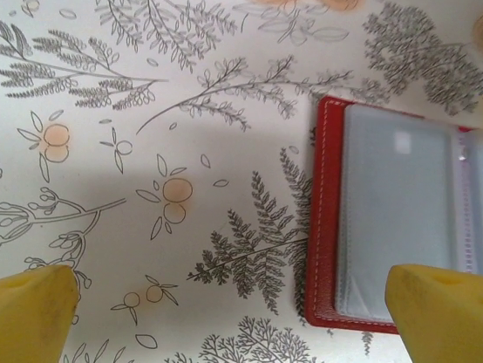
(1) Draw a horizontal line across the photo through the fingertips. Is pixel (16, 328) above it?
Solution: no
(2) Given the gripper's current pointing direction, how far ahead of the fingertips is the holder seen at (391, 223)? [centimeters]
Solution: 5.4 cm
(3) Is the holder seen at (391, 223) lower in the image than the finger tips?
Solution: no
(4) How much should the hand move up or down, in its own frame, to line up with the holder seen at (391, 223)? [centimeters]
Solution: down by 2.3 cm
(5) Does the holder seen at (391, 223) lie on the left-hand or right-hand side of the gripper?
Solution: right
